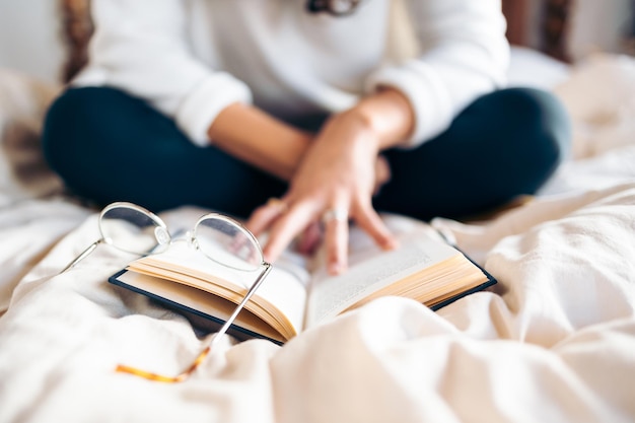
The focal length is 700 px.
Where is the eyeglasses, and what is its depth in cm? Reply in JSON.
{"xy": [202, 238], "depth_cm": 52.2}
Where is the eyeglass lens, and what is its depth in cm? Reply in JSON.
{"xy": [133, 229], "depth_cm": 54.9}
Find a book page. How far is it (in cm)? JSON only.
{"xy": [235, 283], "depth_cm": 48.6}
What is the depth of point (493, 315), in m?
0.452
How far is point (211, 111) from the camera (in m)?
0.741
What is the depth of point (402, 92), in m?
0.732
